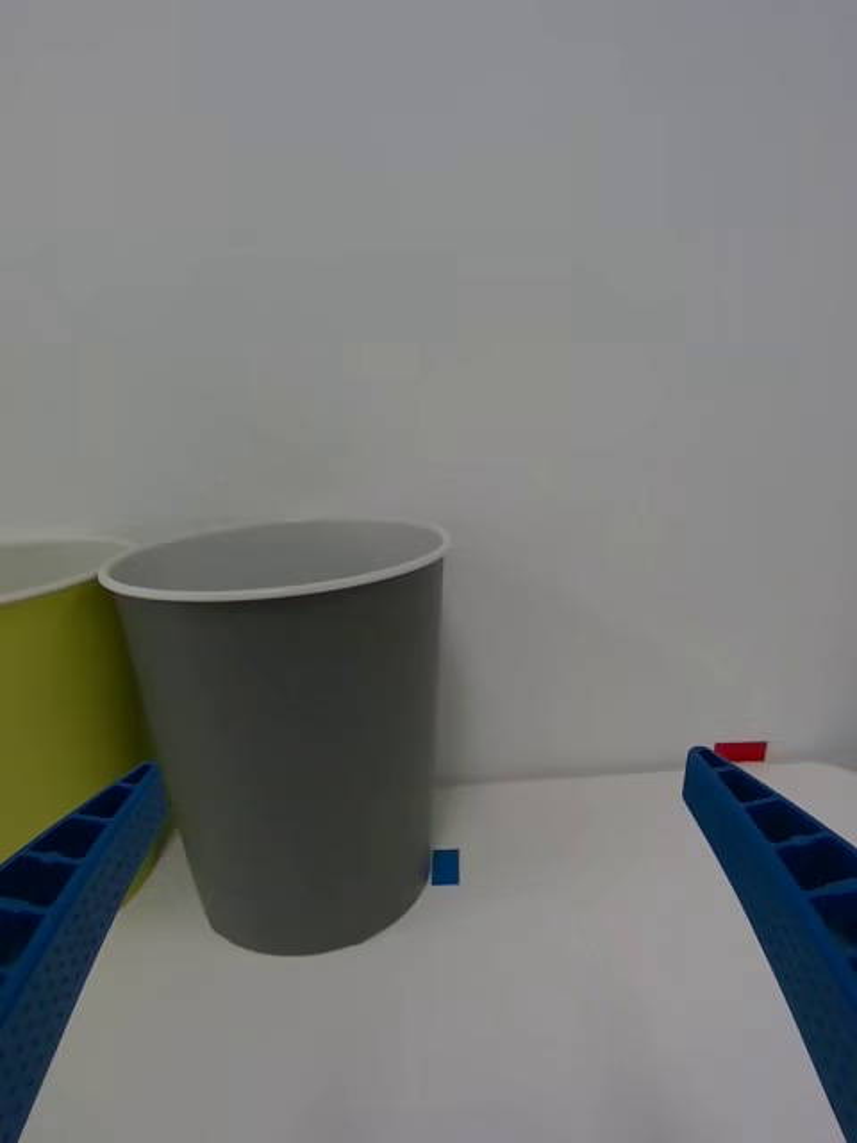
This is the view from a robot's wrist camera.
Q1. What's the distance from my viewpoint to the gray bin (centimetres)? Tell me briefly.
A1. 37.0cm or so.

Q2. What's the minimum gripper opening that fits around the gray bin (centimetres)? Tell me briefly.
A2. Roughly 16.5cm.

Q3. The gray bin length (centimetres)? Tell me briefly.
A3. About 28.5cm.

